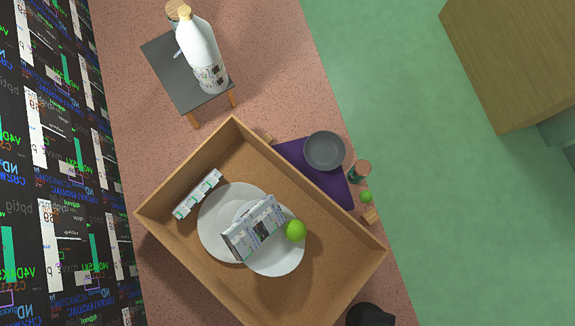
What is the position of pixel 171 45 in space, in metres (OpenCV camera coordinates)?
(-0.367, -0.371, 1.056)

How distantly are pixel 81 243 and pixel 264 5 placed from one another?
1.03 meters

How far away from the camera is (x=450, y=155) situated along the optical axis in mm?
1951

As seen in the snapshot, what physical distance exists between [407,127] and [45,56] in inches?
68.89

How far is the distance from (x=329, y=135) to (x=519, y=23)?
1.22 metres

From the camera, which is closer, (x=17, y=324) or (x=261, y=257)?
(x=17, y=324)

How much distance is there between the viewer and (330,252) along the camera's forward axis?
106.8cm

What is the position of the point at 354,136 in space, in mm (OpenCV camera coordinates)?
(395, -158, 1979)

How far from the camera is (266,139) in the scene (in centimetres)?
113.0

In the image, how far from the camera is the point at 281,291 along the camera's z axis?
1039 mm

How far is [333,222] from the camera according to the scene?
43.00 inches

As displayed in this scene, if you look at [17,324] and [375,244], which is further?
[375,244]

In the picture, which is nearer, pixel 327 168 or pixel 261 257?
pixel 261 257

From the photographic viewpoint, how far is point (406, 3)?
7.259ft

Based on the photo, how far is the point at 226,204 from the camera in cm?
110.2

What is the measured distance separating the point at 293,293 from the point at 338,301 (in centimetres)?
14.9

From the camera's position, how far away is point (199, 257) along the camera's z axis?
1.06 metres
